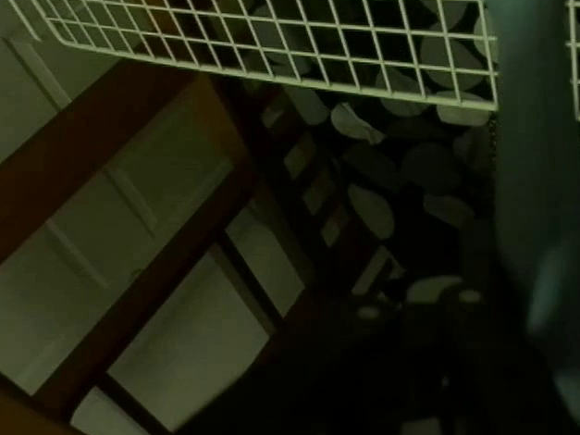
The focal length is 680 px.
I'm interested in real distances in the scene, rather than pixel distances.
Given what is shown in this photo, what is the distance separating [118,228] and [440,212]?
3.377 feet

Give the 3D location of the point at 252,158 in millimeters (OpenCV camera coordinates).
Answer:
(-59, -96, 1126)

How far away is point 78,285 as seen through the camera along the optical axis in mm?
1823

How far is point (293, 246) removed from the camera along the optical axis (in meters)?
1.292

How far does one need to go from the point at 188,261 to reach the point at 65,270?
769 millimetres

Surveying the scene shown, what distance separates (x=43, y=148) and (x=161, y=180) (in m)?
1.067

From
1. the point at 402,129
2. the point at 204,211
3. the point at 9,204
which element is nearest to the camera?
the point at 9,204

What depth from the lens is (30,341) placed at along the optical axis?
1759 millimetres

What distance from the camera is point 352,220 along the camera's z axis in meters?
1.354

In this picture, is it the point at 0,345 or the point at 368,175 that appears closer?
the point at 368,175

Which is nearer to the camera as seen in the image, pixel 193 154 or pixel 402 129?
pixel 402 129

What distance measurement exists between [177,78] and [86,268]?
97.9 cm

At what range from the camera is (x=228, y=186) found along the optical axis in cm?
118.6

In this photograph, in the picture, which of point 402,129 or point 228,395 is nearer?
point 228,395

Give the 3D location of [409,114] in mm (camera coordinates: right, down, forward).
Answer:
(176, -153, 986)

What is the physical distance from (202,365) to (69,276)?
1.406 feet

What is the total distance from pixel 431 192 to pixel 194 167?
3.459 ft

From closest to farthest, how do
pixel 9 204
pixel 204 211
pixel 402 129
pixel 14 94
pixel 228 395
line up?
pixel 228 395
pixel 9 204
pixel 402 129
pixel 204 211
pixel 14 94

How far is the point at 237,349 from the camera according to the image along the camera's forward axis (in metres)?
2.013

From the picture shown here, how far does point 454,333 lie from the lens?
11.2 centimetres

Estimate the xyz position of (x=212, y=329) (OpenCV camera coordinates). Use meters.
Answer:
(-0.210, 0.314, 1.977)

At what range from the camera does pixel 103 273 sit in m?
1.870

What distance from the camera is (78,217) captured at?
1784 millimetres
